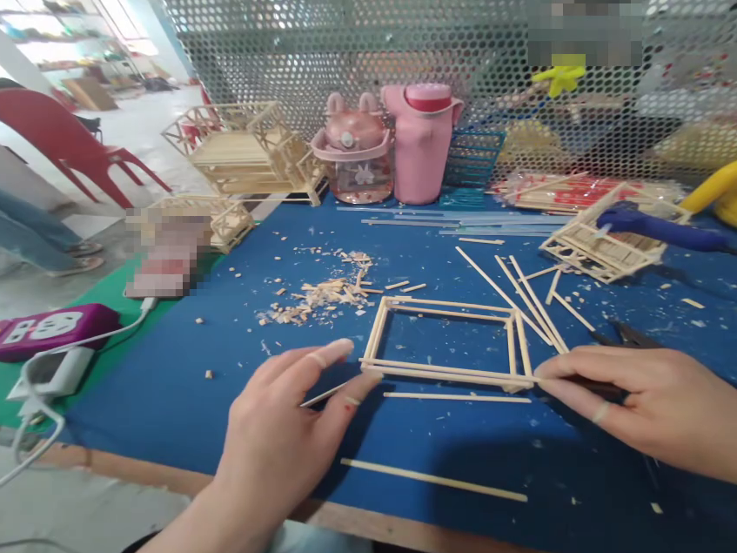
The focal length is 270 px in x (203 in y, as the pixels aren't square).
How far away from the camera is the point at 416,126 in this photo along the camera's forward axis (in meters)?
0.35

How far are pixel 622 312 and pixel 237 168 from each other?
24.76 inches

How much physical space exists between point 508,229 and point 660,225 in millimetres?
164

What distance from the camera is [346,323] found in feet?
0.97

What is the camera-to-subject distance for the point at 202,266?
15.46 inches

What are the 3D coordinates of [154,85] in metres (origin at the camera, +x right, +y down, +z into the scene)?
(-3.484, -4.117, 4.633)

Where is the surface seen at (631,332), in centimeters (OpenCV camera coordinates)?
(26.6, 7.5, 26.1)

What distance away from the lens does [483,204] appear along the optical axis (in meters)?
0.45

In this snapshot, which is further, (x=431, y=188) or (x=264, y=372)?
(x=431, y=188)

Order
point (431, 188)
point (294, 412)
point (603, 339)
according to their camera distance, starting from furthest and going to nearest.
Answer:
point (431, 188), point (603, 339), point (294, 412)

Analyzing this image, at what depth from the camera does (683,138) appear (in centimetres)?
45.2

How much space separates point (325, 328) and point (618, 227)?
0.35 metres

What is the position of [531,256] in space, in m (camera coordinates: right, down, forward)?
(0.218, -0.035, 0.353)

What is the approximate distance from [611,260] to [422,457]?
326mm

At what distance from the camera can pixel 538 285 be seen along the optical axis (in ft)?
1.03

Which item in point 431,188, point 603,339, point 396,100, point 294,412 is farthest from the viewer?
point 431,188

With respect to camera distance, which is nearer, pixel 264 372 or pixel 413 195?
pixel 264 372

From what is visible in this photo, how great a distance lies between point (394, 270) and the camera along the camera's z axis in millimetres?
350

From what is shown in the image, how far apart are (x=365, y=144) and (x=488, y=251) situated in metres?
0.26

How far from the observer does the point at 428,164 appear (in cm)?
40.0

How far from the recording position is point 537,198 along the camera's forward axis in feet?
1.39

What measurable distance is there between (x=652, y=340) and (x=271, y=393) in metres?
0.35

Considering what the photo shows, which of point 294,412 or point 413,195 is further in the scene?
point 413,195
